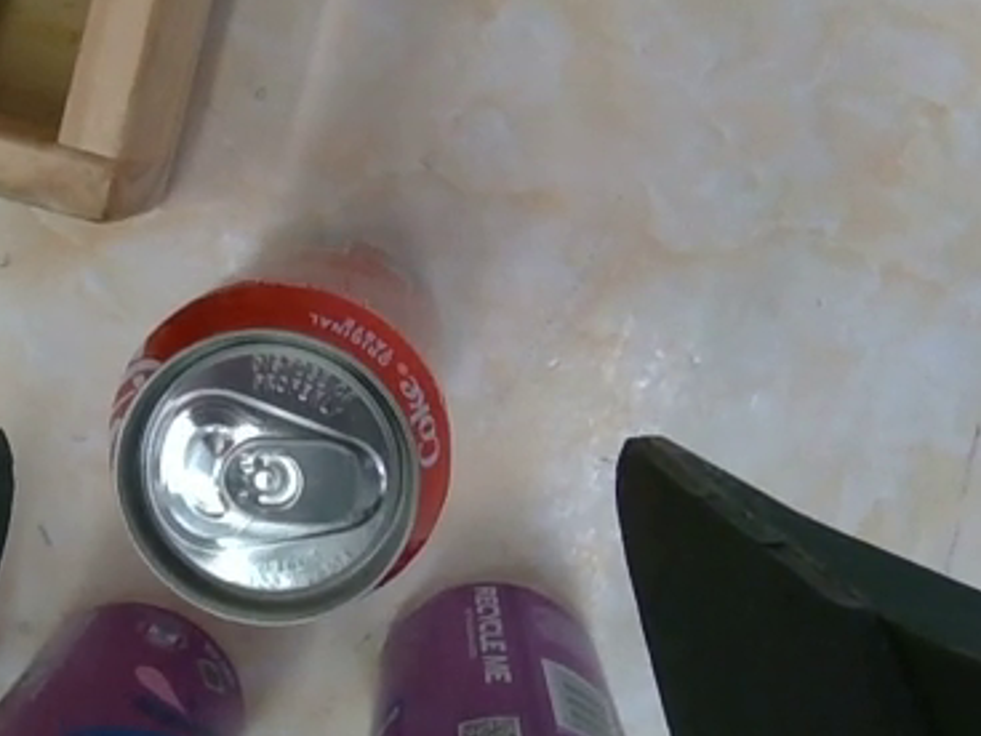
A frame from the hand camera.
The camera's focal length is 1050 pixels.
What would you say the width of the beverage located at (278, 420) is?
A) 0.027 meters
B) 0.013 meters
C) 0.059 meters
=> C)
